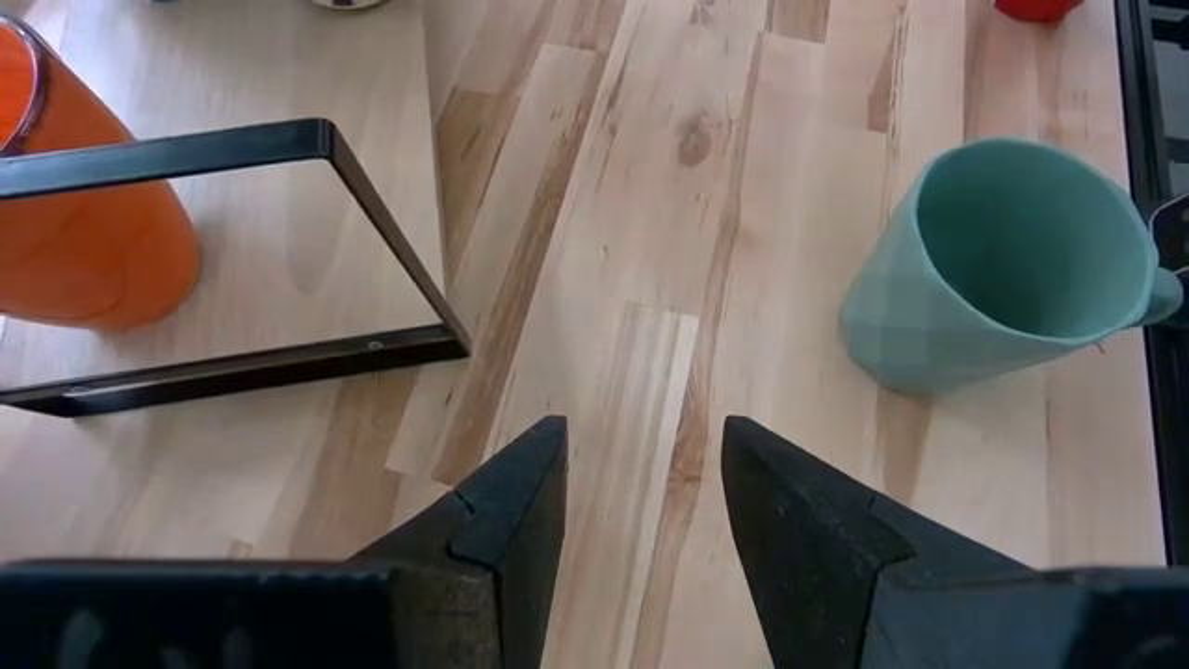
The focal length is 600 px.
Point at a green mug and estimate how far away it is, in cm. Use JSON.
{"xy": [1009, 275], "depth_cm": 27.9}
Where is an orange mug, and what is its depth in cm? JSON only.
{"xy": [97, 244], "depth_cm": 21.9}
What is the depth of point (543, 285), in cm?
32.3
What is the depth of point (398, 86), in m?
0.315
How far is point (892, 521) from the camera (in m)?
0.067
